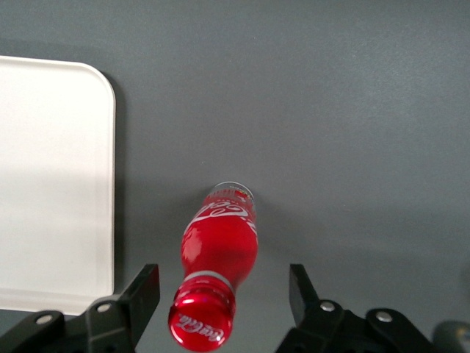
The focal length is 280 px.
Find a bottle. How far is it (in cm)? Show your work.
Pixel: (219, 245)
Edges: (181, 260), (248, 273)
Size in the image = sqrt((248 - 181)^2 + (273 - 260)^2) = 68 px
Actual size: about 4.1 cm
Depth = focal length * actual size / size in the image = 280 * 4.1 / 68 = 16.9 cm
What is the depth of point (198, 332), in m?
0.118
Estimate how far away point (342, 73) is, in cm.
27.9
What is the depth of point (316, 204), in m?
0.298
